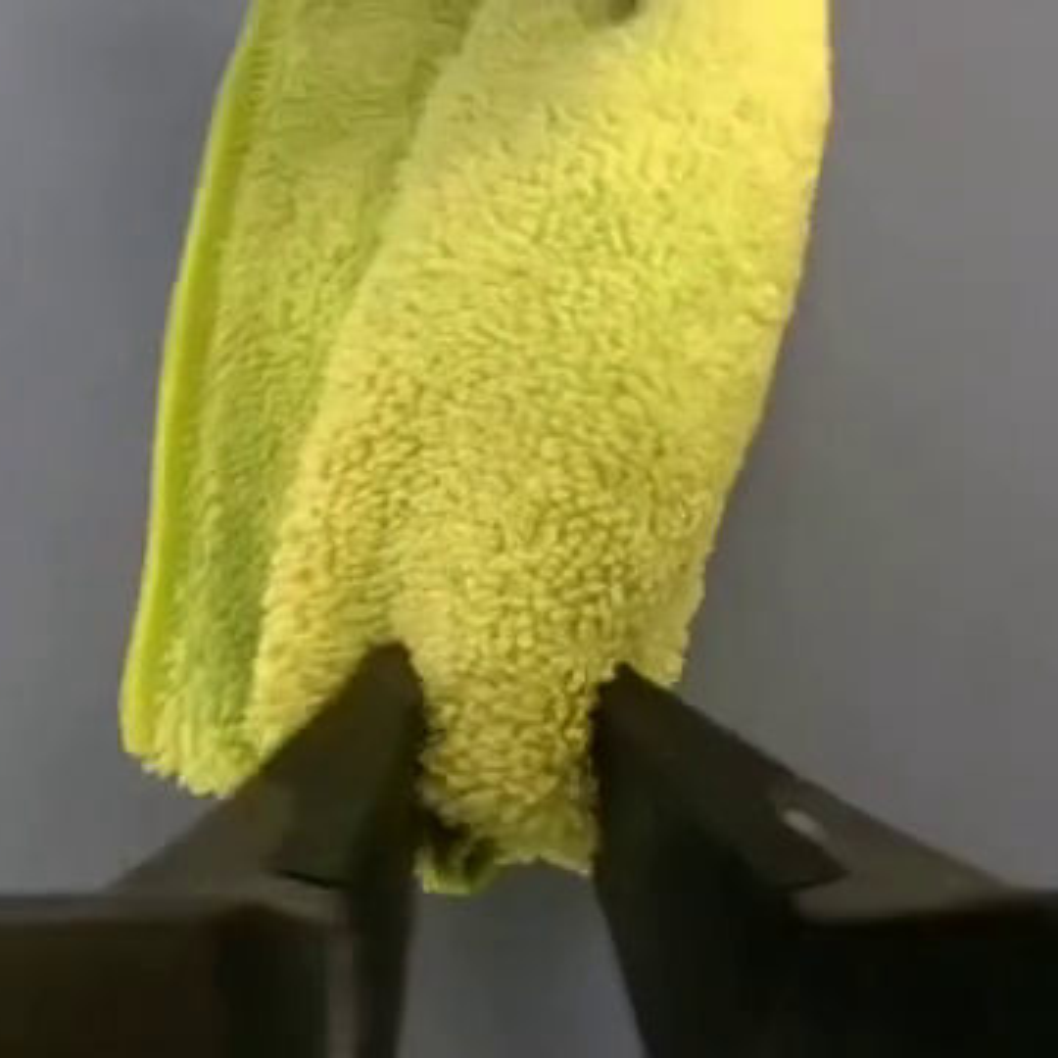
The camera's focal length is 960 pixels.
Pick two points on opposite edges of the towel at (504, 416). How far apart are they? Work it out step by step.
Actual size ≈ 7.3 cm
Endpoints: (170, 345), (739, 467)
Size in the image = √((739 − 170)² + (467 − 345)²) = 582 px
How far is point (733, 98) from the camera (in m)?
0.110
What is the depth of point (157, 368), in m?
0.140
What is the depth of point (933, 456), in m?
0.122
